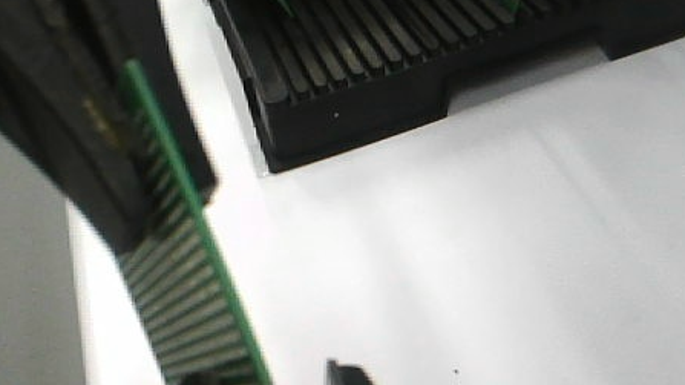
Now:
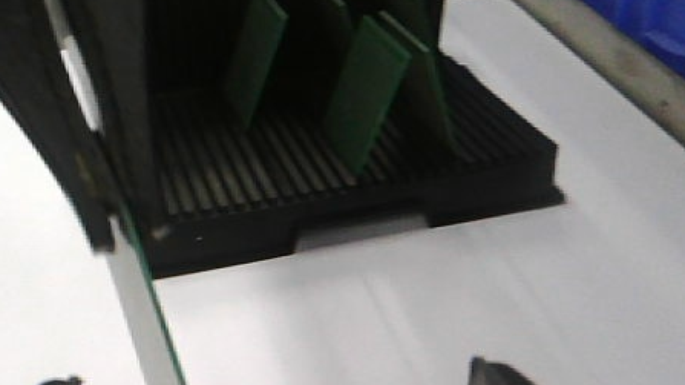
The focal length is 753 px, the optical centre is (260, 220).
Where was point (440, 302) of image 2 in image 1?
[635, 146]
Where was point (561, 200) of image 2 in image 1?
out of view
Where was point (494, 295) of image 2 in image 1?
out of view
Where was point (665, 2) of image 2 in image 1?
out of view
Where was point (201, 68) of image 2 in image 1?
out of view
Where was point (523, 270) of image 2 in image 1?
out of view
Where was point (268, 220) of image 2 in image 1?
[413, 81]
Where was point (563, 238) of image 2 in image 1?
out of view
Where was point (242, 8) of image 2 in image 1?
out of view
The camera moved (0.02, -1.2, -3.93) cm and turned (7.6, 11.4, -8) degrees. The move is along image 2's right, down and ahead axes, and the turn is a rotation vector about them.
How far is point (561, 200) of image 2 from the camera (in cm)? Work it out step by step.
In image 1: out of view, so can't triangulate
Estimated depth ≈ 47.3 cm
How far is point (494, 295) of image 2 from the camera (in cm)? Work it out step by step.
In image 1: out of view, so can't triangulate
Estimated depth ≈ 41.5 cm
